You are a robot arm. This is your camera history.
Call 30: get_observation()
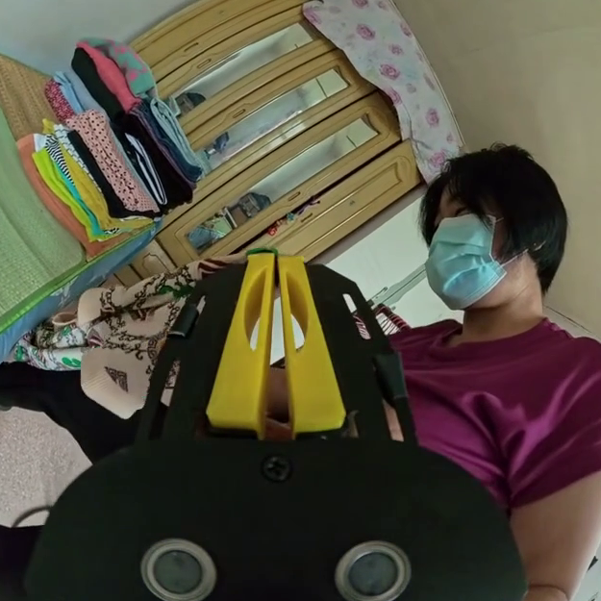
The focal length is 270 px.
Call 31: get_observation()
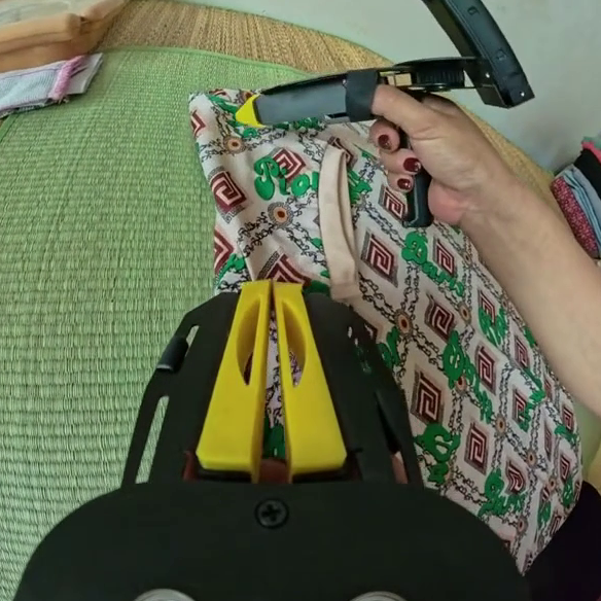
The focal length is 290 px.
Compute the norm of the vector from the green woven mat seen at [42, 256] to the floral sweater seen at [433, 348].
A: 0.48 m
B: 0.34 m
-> B
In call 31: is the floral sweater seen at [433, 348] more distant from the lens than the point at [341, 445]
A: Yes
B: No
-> A
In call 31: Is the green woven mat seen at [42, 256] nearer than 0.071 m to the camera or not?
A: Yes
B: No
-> B
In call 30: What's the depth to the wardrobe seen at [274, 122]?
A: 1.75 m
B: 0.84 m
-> A
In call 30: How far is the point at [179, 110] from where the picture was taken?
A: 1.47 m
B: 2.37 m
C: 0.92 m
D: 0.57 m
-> A
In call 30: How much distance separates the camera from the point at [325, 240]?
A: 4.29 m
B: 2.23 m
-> B
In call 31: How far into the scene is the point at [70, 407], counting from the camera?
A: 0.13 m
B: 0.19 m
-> A
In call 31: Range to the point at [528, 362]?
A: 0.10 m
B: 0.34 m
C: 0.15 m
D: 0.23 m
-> B
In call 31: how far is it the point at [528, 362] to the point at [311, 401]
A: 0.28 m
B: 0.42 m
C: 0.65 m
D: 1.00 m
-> B
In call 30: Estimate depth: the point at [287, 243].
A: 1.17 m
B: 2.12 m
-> B
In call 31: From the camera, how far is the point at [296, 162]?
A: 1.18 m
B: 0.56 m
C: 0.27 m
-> C
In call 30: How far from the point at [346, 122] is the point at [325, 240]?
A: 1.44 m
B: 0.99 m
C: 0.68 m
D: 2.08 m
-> B
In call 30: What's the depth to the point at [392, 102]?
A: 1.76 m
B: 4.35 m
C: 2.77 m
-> A
